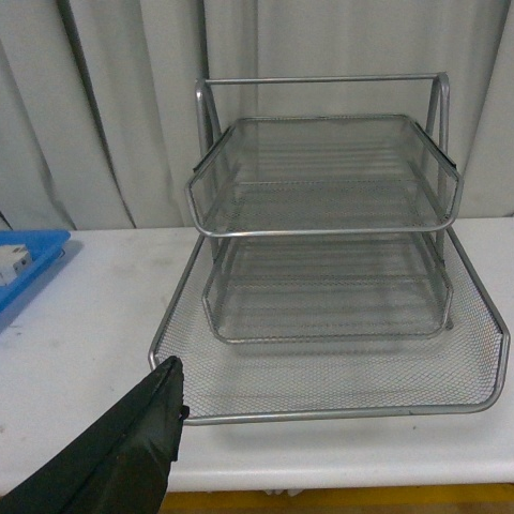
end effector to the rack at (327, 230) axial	26.1 centimetres
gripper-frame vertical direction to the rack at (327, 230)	down
